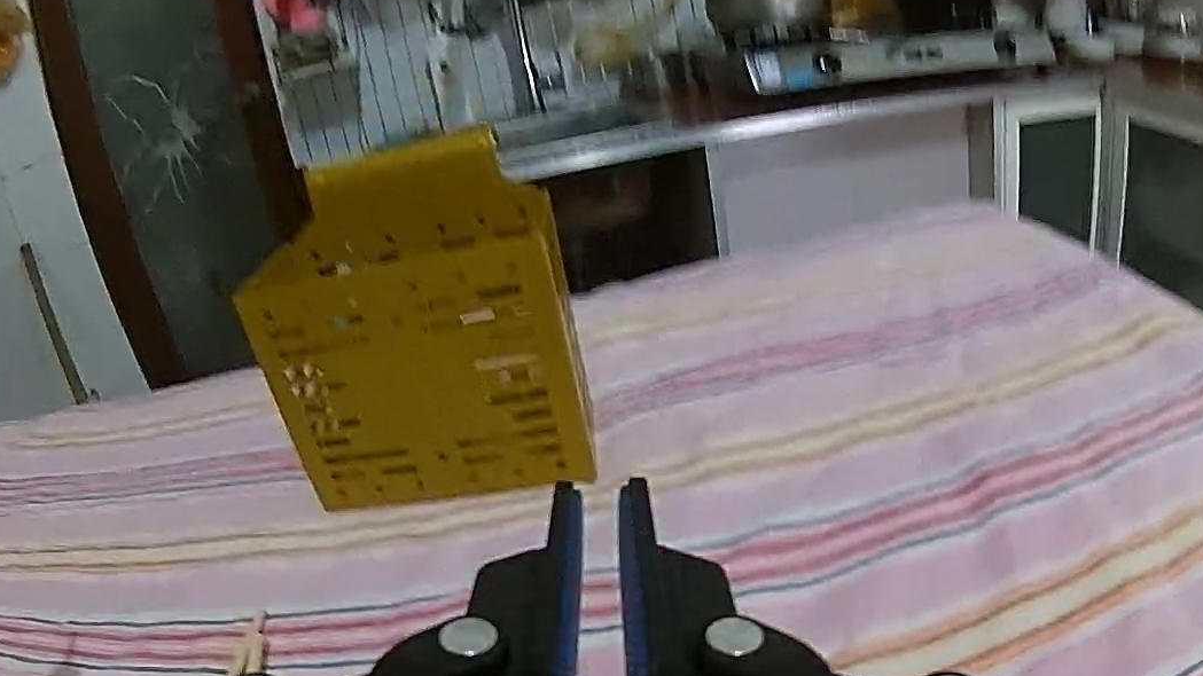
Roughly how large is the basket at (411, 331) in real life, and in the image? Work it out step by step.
True size: about 18.0 cm
Edges: (373, 155), (440, 496)
Apparent size = sqrt((440 - 373)^2 + (496 - 155)^2) = 348 px
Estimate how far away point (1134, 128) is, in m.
1.08
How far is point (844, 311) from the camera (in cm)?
42.8
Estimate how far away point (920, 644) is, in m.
0.21
